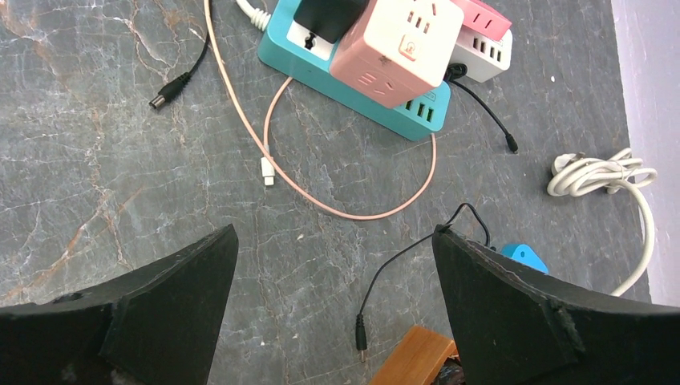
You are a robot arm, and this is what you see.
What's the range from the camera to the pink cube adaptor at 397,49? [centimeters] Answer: 20.6 centimeters.
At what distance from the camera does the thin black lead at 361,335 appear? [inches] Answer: 10.7 inches.
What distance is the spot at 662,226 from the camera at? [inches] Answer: 18.2 inches.
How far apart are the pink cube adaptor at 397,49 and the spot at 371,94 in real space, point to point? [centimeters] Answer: 5.1 centimeters.
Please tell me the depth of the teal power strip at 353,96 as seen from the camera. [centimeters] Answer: 27.0 centimeters.
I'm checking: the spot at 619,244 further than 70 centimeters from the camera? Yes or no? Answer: No.
